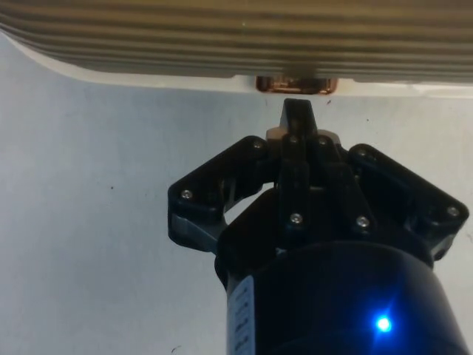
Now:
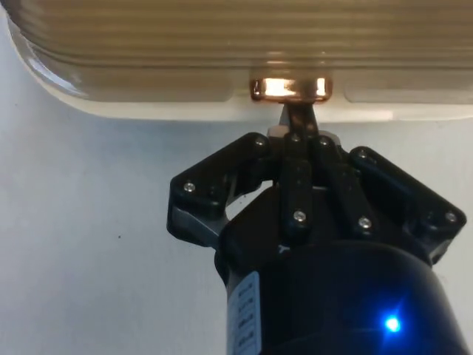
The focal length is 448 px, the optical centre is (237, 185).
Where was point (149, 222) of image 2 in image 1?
[142, 172]
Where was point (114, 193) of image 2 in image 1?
[100, 140]
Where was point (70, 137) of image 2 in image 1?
[45, 75]
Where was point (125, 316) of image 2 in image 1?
[120, 271]
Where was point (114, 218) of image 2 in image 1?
[102, 168]
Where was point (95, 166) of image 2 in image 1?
[77, 108]
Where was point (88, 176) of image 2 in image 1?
[69, 120]
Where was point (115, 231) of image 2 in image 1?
[104, 182]
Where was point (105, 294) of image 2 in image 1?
[97, 248]
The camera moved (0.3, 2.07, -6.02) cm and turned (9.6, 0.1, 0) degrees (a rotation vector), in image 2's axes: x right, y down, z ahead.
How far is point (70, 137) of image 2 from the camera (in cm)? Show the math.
Match in image 1: (45, 75)
Lens distortion: small
With the camera's turn undone = (45, 75) rotated by (-9.6, -0.1, 0) degrees = (49, 152)
Disparity in x = 49 - 70 = -21 px
Pixels from centre = 49 - 237 = -188 px
Depth = (focal length × move right - pixels from centre × move ahead) / disparity = (448 × 0.3 - (-188) × (-6.02)) / (-21) = (134.4 - 1131.76) / (-21) = -997.36 / (-21) = 47.5 cm
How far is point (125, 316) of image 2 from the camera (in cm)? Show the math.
Match in image 1: (120, 271)
Lens distortion: small
With the camera's turn undone = (120, 271) rotated by (-9.6, -0.1, 0) degrees = (113, 352)
Disparity in y = 352 - 316 = 36 px
Pixels from centre = 352 - 185 = 167 px
Depth = (focal length × move down - pixels from centre × move ahead) / disparity = (448 × 2.07 - 167 × (-6.02)) / 36 = (927.36 - (-1005.34)) / 36 = 1932.7 / 36 = 53.7 cm
